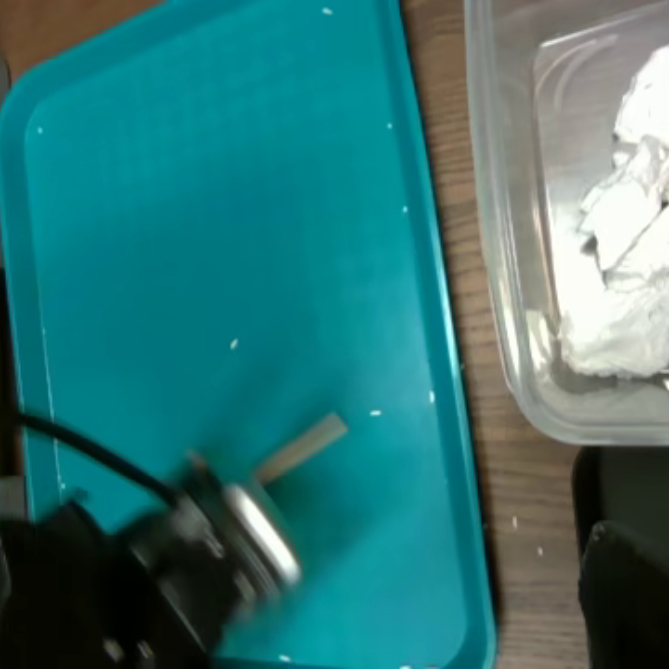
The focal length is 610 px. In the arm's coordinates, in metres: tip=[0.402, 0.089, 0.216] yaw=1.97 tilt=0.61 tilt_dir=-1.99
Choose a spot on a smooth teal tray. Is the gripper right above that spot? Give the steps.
Smooth teal tray: at (227, 262)
Spot straight below the gripper: (485, 406)
Gap right in the image ≈ -0.150 m
Gap up in the image ≈ 0.077 m
Image right, in the arm's axes = (cos(yaw), sin(yaw)) = (cos(1.97), sin(1.97)) = (-0.389, 0.921)
Image up, in the arm's axes = (-sin(yaw), cos(yaw)) = (-0.921, -0.389)
Move = gap right · image right + gap up · image up = -0.150 · (-0.389, 0.921) + 0.077 · (-0.921, -0.389) = (-0.013, -0.168) m
Goal = tip + move = (0.402, 0.089) + (-0.013, -0.168) = (0.389, -0.079) m
Length of the move = √((-0.013)² + (-0.168)²) = 0.169 m
Lined up (within 0.02 m)? 0.169 ≥ 0.02, so no
